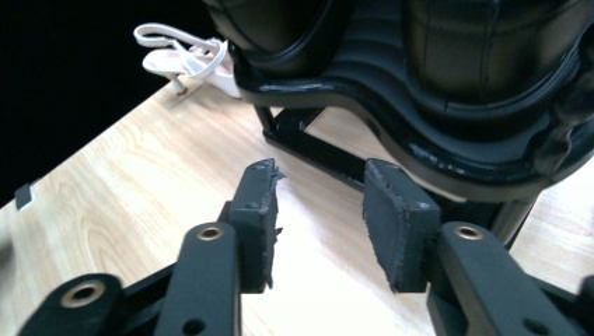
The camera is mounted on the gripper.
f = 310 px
<question>Measure how far the spot at pixel 217,74 and the spot at pixel 140,133 are from each other. (in cm) Round it.</question>
<answer>15</answer>
<question>Which is more close to camera, the spot at pixel 297,244 or the spot at pixel 420,116?</question>
<answer>spot at pixel 420,116</answer>
<question>Give me the depth of the spot at pixel 419,129. (in cm) Round it.</question>
<answer>18</answer>
<question>In terms of distance to the camera, which is greater: the spot at pixel 353,165 or the spot at pixel 217,74?</question>
<answer>spot at pixel 217,74</answer>
